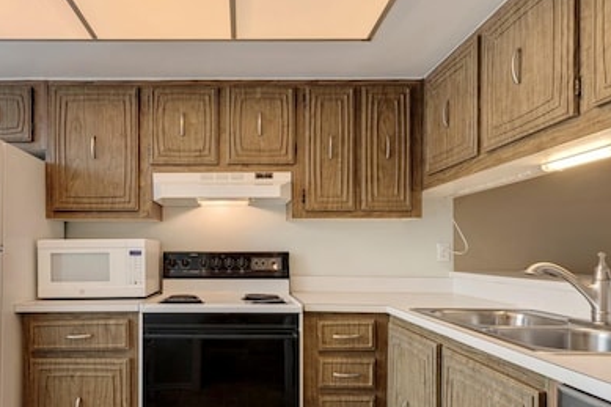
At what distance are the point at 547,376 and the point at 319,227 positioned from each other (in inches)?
70.1

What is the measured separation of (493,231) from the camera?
2.81 metres

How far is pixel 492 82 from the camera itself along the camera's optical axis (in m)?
2.02

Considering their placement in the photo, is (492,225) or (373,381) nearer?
(373,381)

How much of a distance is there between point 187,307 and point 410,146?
5.13 ft

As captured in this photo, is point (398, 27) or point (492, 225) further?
point (492, 225)

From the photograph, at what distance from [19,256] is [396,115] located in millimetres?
2194

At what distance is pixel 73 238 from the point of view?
8.37 ft

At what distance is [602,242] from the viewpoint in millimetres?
2785

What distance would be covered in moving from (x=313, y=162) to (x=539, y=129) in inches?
46.6

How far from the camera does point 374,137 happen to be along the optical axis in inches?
105

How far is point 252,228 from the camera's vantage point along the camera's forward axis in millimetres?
2753

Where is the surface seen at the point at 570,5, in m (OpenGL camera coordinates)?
(0.80, 0.59, -1.59)

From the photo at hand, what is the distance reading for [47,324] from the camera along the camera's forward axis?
1960 mm

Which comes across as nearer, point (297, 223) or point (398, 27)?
point (398, 27)

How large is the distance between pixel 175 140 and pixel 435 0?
143 centimetres

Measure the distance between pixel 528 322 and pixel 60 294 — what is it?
221 cm

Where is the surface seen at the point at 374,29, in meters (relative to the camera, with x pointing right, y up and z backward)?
(0.27, 0.72, -2.00)

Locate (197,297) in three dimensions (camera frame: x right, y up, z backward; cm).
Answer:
(-60, -52, -229)

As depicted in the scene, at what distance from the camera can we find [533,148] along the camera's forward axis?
5.66ft

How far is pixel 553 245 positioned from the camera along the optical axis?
2.78 meters
